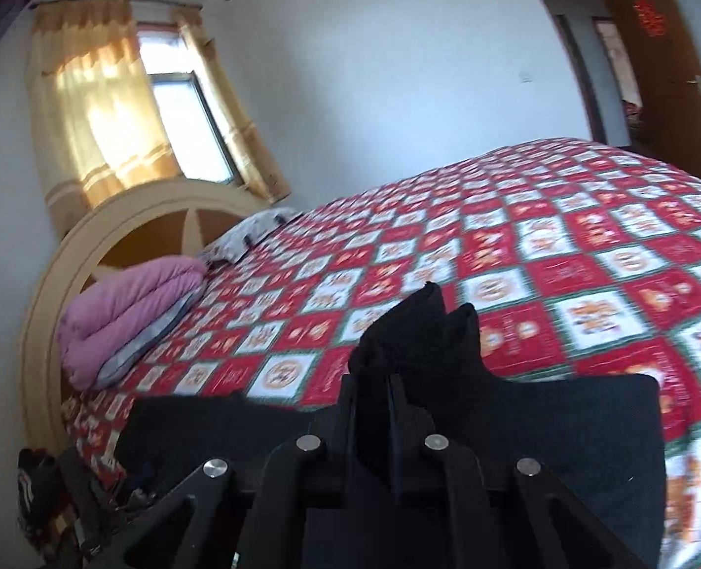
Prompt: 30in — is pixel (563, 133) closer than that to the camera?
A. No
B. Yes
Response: A

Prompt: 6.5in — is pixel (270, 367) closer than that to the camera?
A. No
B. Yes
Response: A

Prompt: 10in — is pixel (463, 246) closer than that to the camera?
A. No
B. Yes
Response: A

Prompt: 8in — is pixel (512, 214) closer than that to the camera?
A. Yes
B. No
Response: B

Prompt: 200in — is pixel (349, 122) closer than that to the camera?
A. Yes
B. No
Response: A

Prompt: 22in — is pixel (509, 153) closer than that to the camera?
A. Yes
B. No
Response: B

